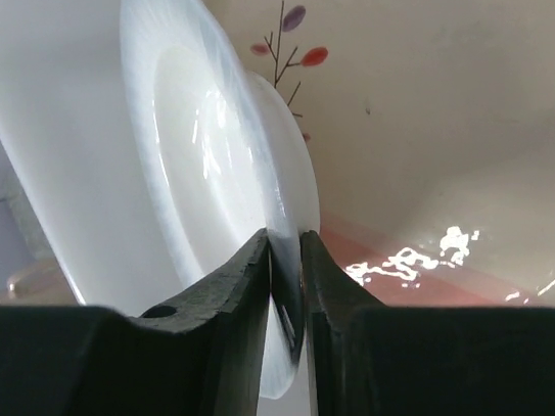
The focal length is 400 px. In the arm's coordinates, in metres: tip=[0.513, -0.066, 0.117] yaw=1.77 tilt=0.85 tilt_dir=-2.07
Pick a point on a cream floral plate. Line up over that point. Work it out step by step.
Cream floral plate: at (456, 100)
Going straight down, the gripper lands at: (368, 196)
Gap right in the image ≈ 0.032 m
Gap up in the image ≈ 0.046 m
Image right, in the arm's axes = (cos(yaw), sin(yaw)) = (cos(1.77), sin(1.77)) = (-0.198, 0.980)
Image up, in the arm's axes = (-sin(yaw), cos(yaw)) = (-0.980, -0.198)
Move = gap right × image right + gap up × image up = 0.032 × (-0.198, 0.980) + 0.046 × (-0.980, -0.198) = (-0.051, 0.022) m
Goal = tip + move = (0.513, -0.066) + (-0.051, 0.022) = (0.462, -0.044) m
Length of the move = √((-0.051)² + 0.022²) = 0.056 m
Lined up to begin with (within 0.02 m)? 0.056 ≥ 0.02, so no
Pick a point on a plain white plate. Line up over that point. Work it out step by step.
Plain white plate: at (201, 172)
Going straight down, the gripper lands at: (368, 196)
Gap right in the image ≈ -0.084 m
Gap up in the image ≈ 0.001 m
Image right, in the arm's axes = (cos(yaw), sin(yaw)) = (cos(1.77), sin(1.77)) = (-0.198, 0.980)
Image up, in the arm's axes = (-sin(yaw), cos(yaw)) = (-0.980, -0.198)
Move = gap right × image right + gap up × image up = -0.084 × (-0.198, 0.980) + 0.001 × (-0.980, -0.198) = (0.016, -0.083) m
Goal = tip + move = (0.513, -0.066) + (0.016, -0.083) = (0.529, -0.149) m
Length of the move = √(0.016² + (-0.083)²) = 0.085 m
Lined up to begin with (within 0.02 m)? 0.085 ≥ 0.02, so no
